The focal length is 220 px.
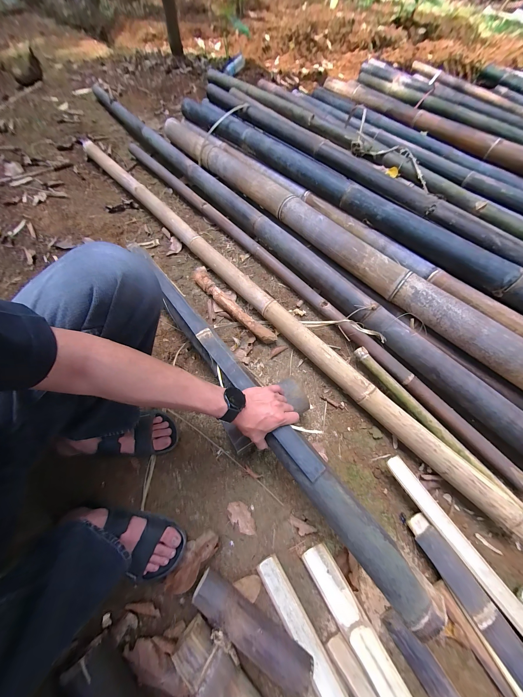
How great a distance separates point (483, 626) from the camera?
0.410 metres

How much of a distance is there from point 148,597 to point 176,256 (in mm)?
984

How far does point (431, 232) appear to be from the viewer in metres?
0.679

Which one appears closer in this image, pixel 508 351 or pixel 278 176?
pixel 508 351

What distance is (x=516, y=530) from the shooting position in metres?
0.453

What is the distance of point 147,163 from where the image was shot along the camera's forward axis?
46.78 inches

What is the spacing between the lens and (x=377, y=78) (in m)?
1.359

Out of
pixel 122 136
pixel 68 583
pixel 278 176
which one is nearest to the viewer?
pixel 68 583

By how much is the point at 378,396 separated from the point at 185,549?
0.575m

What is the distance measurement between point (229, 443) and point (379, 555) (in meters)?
0.368

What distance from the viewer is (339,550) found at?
0.495 m

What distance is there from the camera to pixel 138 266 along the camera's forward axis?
317mm

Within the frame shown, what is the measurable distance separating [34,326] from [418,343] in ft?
2.492

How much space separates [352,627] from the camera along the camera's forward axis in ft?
1.393

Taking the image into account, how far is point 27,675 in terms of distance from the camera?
230mm

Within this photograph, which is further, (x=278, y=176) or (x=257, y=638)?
(x=278, y=176)

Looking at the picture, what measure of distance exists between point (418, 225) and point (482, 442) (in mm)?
638

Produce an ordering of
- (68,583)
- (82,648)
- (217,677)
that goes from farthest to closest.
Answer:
(82,648), (217,677), (68,583)

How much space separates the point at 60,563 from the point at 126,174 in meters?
1.367

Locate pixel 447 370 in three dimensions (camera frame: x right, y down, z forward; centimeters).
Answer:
(48.1, 5.7, 58.1)

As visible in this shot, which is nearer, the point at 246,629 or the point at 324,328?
the point at 246,629

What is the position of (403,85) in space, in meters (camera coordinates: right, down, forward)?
(0.822, -1.524, 1.296)

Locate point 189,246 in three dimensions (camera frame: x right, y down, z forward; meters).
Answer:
(-0.275, -0.390, 0.856)
